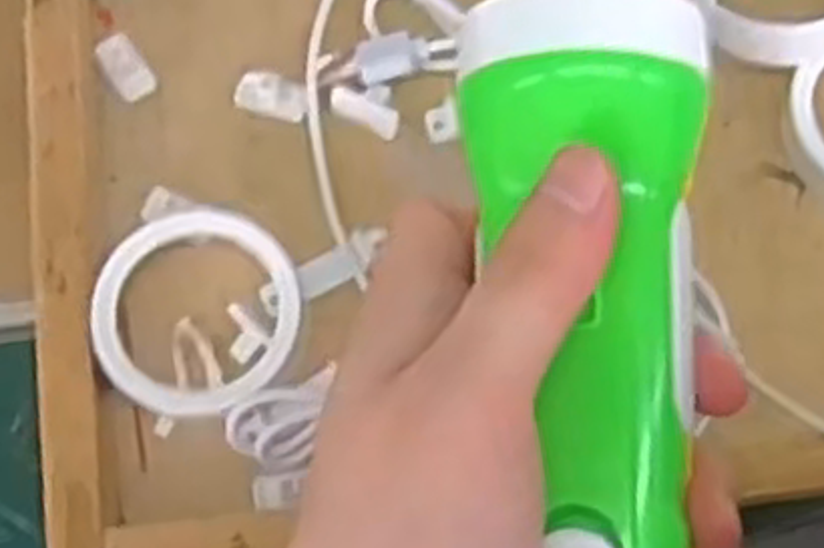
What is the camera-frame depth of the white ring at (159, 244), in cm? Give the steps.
Opposite edges: (197, 205), (197, 422)
Physical size parallel to the image plane: about 5.6 cm
Size in the image = 422 - 205 = 217 px
Focal length: about 1430 px
Distance = focal length * physical size / size in the image = 1430 * 5.6 / 217 = 36.9 cm
